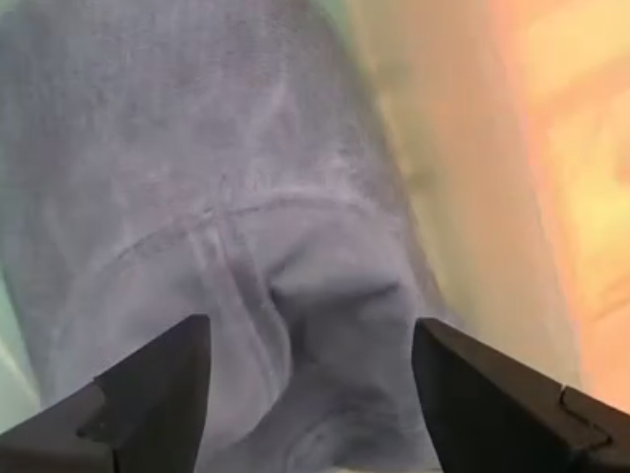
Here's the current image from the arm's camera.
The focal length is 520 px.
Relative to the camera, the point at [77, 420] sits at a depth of 2.3 inches.
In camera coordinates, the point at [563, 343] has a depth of 9.7 inches.
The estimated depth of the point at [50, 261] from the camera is 6.2 inches.
